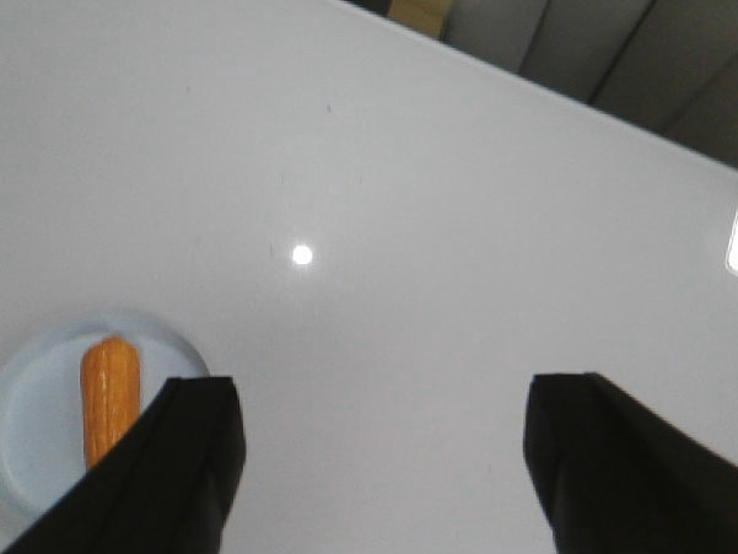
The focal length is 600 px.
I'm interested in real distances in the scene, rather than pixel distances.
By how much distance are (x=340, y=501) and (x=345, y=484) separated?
0.046 ft

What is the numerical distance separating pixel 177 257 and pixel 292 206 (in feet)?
0.422

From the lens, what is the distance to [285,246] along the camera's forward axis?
61.8 cm

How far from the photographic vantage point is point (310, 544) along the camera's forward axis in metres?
0.496

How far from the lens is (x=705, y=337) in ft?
2.094

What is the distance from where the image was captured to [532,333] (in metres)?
0.611

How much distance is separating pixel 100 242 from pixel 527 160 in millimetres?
479

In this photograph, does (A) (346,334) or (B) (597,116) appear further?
(B) (597,116)

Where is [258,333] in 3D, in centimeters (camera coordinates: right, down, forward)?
(-10.4, 5.3, 57.1)

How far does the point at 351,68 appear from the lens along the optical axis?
0.747 metres

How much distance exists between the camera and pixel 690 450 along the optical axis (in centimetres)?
8.4

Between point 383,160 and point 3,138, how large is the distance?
1.317 feet

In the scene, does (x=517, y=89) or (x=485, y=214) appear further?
(x=517, y=89)

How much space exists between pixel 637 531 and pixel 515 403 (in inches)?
20.36

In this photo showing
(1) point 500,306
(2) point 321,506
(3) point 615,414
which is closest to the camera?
(3) point 615,414

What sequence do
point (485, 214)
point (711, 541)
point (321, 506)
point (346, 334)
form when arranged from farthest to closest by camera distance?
1. point (485, 214)
2. point (346, 334)
3. point (321, 506)
4. point (711, 541)

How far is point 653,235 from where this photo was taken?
691 millimetres

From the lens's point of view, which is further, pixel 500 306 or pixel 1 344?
pixel 500 306

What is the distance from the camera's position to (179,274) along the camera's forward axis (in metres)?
0.588

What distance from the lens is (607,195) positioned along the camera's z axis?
708mm

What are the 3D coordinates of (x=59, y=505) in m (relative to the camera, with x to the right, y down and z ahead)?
(-0.039, 0.029, 0.079)

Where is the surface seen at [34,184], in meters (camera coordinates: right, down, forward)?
(-0.336, -0.093, 0.611)

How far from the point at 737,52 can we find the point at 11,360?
0.889 m
